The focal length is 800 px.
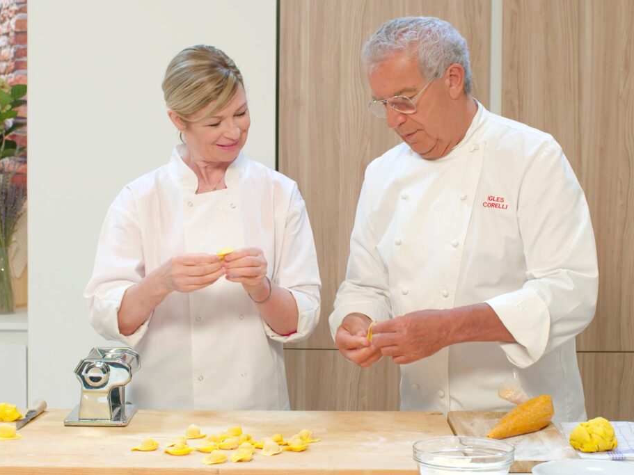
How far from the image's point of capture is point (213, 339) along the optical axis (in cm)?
197

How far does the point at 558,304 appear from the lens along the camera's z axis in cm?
169

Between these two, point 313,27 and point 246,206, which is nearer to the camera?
point 246,206

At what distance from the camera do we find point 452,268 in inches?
73.6

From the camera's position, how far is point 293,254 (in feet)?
6.61

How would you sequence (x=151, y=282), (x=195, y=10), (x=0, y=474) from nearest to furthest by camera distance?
(x=0, y=474), (x=151, y=282), (x=195, y=10)

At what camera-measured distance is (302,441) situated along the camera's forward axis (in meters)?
1.50

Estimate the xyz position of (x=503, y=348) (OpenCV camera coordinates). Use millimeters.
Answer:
(400, 239, 1727)

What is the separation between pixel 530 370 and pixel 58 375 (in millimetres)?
1558

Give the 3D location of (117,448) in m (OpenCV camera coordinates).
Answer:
(-0.37, 0.39, 1.49)

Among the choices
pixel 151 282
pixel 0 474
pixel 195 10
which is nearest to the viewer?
pixel 0 474

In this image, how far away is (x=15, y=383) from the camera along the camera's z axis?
2.73 meters

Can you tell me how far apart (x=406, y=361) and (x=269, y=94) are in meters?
1.22

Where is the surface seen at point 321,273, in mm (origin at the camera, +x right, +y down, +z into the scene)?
(14, 122, 2711)

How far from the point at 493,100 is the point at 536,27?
27cm

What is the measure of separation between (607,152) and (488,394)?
1146 mm

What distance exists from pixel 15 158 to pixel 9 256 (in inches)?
19.3

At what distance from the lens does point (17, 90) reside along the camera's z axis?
3.02 m

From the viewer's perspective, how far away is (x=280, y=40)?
267cm

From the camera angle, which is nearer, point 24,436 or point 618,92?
point 24,436

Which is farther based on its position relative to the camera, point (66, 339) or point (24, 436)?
point (66, 339)

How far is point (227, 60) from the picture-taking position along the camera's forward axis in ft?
6.33

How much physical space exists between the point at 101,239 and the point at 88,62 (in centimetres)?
88
